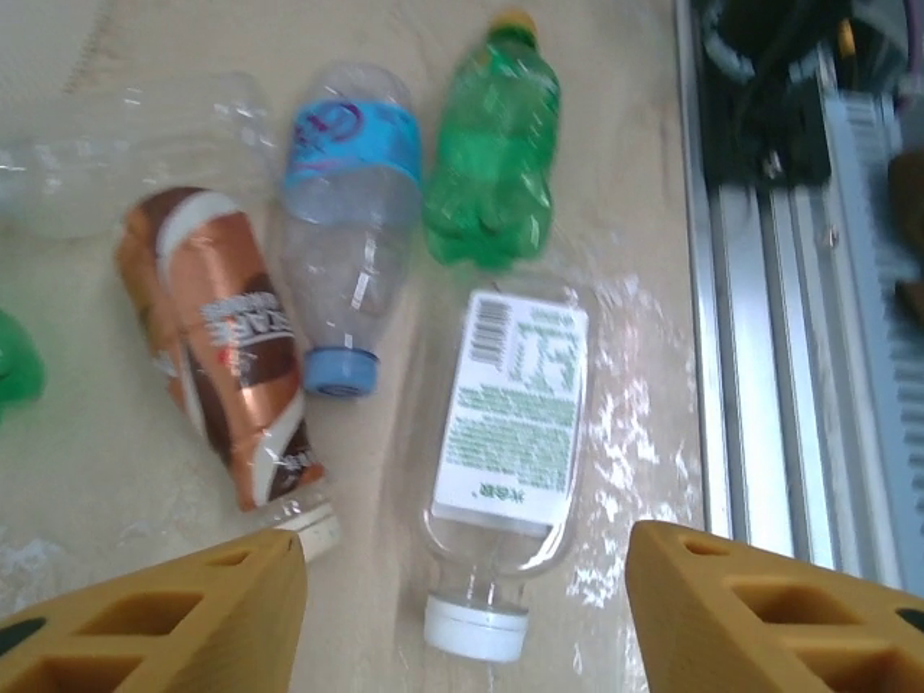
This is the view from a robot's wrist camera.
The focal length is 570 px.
in the frame, does the blue-labelled bottle located at (347, 215) sit left or right of the green bottle located at (491, 146)? Left
Assuming the gripper stays put, which way should the white-labelled bottle located at (513, 419) be moved to align with it? Answer left or right. Left
In the picture, does the brown-labelled bottle located at (217, 347) sit to the left or to the right of the jaws of the gripper? Left
Direction in the image for moving the white-labelled bottle located at (513, 419) to the blue-labelled bottle located at (347, 215)? Answer up or down. Up
For moving the brown-labelled bottle located at (217, 347) to the blue-labelled bottle located at (347, 215), state the direction in the image: up or down. Up
Up or down in the image: which way must the green bottle located at (491, 146) move to reach the brown-labelled bottle located at (217, 347)? Down
